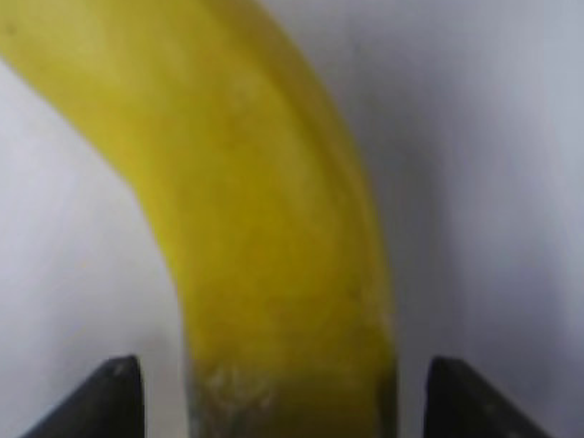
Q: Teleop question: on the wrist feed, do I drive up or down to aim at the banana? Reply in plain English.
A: Move the hand up.
